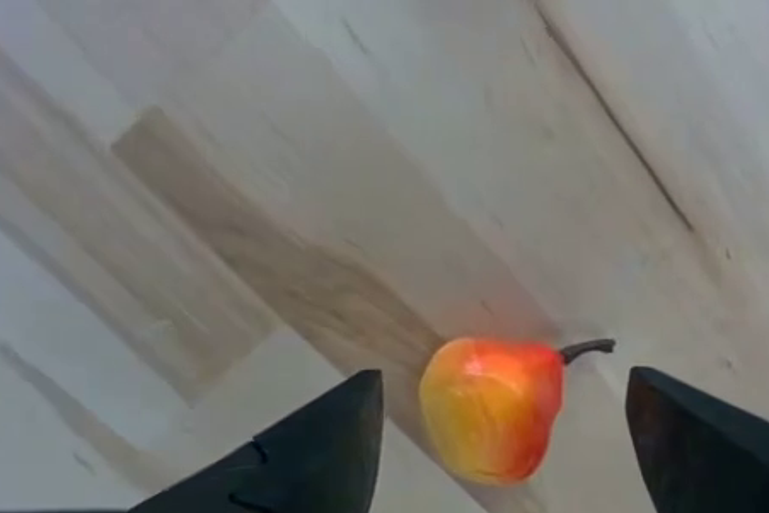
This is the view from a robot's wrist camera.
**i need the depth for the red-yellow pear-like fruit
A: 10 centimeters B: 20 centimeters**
A

